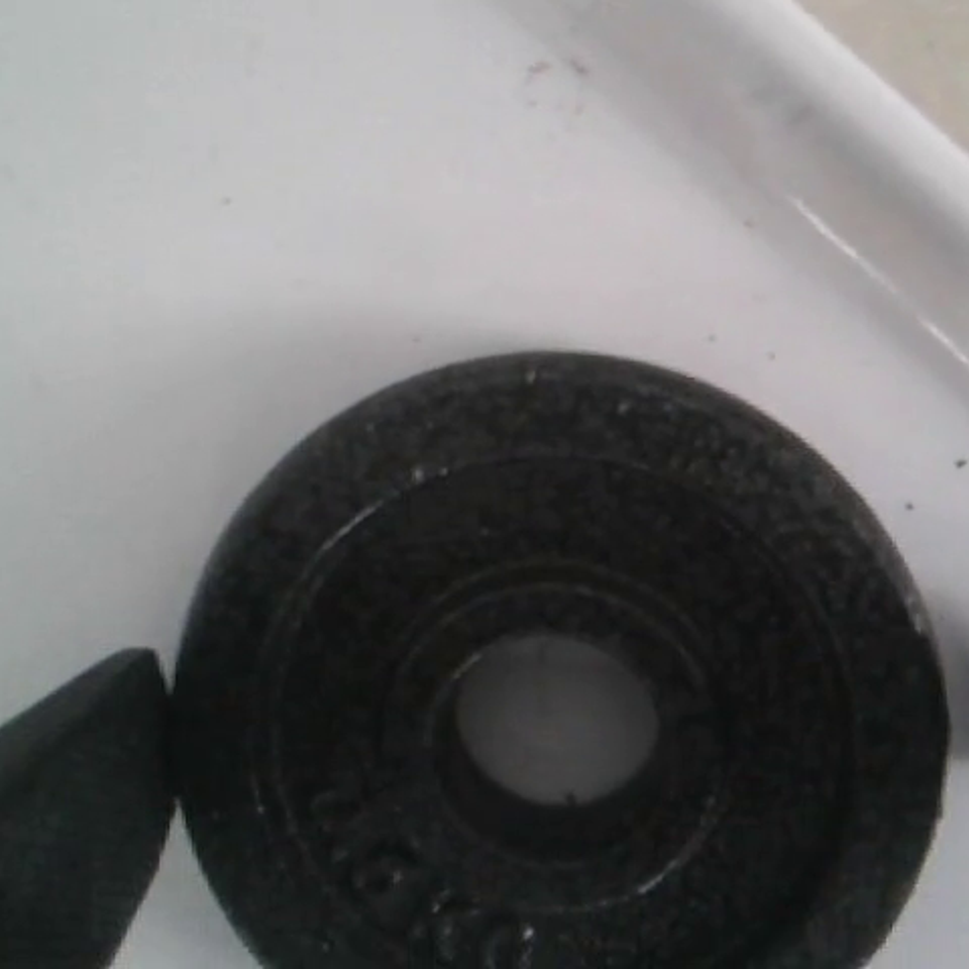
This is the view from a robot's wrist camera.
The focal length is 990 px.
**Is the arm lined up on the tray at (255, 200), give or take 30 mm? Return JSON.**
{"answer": false}

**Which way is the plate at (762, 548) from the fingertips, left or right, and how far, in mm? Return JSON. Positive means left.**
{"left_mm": -18}

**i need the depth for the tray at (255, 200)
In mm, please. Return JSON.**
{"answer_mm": 125}

